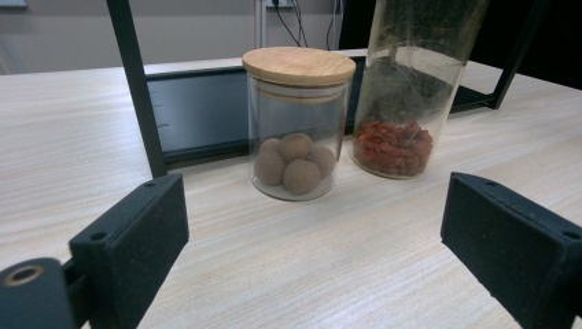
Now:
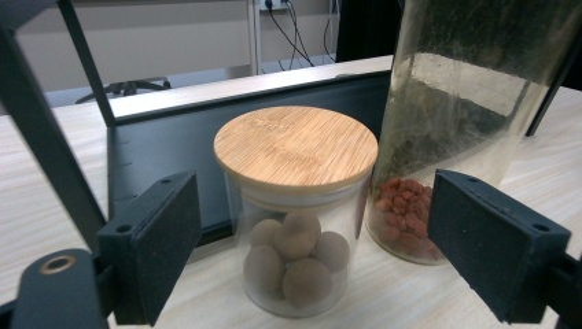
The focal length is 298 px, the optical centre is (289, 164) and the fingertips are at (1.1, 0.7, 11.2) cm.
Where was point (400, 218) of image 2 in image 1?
[376, 145]
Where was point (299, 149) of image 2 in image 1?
[301, 63]
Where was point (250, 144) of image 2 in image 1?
[268, 59]
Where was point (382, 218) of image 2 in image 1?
[362, 146]
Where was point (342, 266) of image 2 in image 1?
[329, 168]
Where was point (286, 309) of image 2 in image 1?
[285, 195]
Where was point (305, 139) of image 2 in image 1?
[305, 60]
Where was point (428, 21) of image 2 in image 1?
out of view
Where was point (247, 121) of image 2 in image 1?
[265, 51]
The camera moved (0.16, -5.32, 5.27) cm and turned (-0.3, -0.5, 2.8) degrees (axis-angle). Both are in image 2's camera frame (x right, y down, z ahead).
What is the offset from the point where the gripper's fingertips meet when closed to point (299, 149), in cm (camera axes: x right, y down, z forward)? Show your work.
Same point in image 1: (301, 63)
Lens distortion: small
With the camera's turn undone = (301, 63) rotated by (0.3, 0.5, -2.8) degrees = (299, 61)
Parallax in y = 61 - 149 = -88 px
Pixels from centre = 61 - 164 = -103 px
Depth = (focal length * move down - pixels from centre * move ahead) / parallax = (298 * (-5.32) - (-103) * 5.27) / (-88) = (-1585.36 - (-542.81)) / (-88) = -1042.55 / (-88) = 11.8 cm
Right of the camera = (x - centre x) * depth / focal length = (299 - 289) * 11.8 / 298 = 0.4 cm
Down from the camera = (y - centre y) * depth / focal length = (149 - 164) * 11.8 / 298 = -0.6 cm
From the fingertips = (right, down, depth) - fingertips = (0.4, -0.6, 11.8) - (1.1, 0.7, 11.2) = (-0.7, -1.3, 0.6) cm
Between the fingers? maybe
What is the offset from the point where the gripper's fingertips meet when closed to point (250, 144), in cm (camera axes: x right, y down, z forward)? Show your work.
Same point in image 1: (268, 59)
Lens distortion: small
With the camera's turn undone = (268, 59) rotated by (0.3, 0.5, -2.8) degrees = (265, 58)
Parallax in y = 58 - 144 = -86 px
Pixels from centre = 58 - 164 = -106 px
Depth = (focal length * move down - pixels from centre * move ahead) / parallax = (298 * (-5.32) - (-106) * 5.27) / (-86) = (-1585.36 - (-558.62)) / (-86) = -1026.74 / (-86) = 11.9 cm
Right of the camera = (x - centre x) * depth / focal length = (250 - 289) * 11.9 / 298 = -1.6 cm
Down from the camera = (y - centre y) * depth / focal length = (144 - 164) * 11.9 / 298 = -0.8 cm
From the fingertips = (right, down, depth) - fingertips = (-1.6, -0.8, 11.9) - (1.1, 0.7, 11.2) = (-2.7, -1.5, 0.7) cm
Between the fingers? maybe
